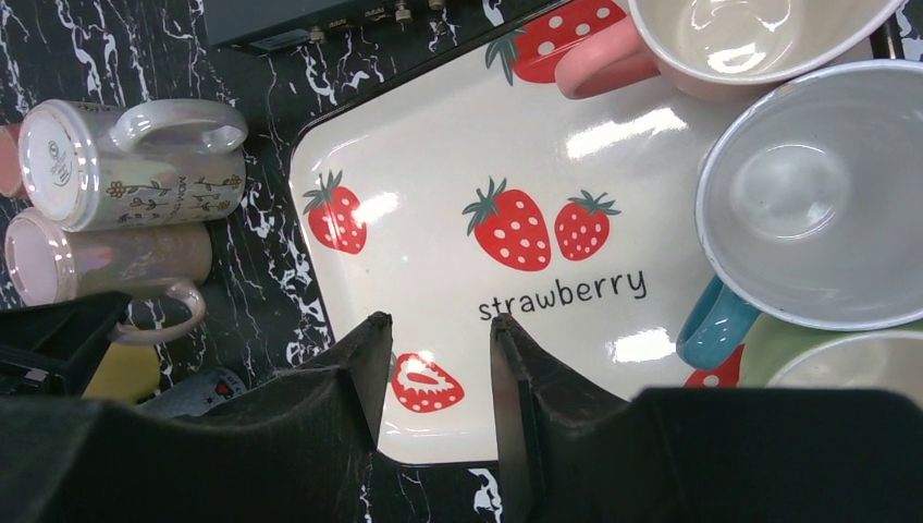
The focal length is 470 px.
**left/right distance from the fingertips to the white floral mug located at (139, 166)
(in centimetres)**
20.7 cm left.

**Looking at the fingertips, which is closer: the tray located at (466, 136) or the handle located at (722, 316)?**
The handle.

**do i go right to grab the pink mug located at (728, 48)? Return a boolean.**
True

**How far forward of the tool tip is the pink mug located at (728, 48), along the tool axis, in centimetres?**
About 14.3 cm.

